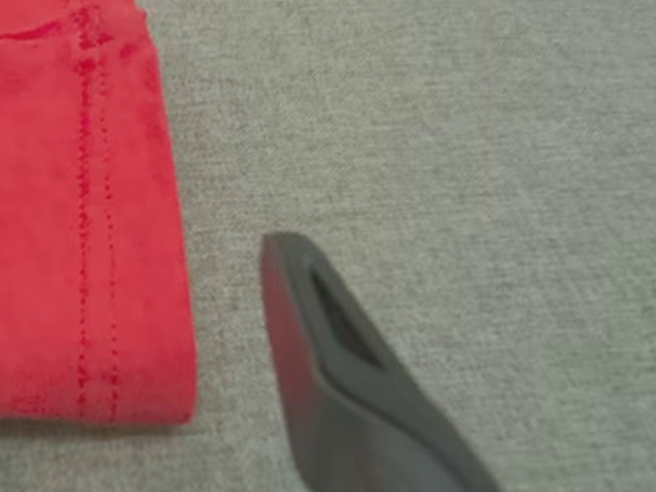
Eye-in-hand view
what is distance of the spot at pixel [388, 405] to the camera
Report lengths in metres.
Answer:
0.084 m
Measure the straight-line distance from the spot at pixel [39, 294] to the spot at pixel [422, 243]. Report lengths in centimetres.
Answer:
7.4 cm
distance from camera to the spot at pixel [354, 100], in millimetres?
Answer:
193 mm
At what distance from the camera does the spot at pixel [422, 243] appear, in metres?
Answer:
0.171 m
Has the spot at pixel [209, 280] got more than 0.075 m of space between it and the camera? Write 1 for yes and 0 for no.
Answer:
1
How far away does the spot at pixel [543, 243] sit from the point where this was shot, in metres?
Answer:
0.178 m
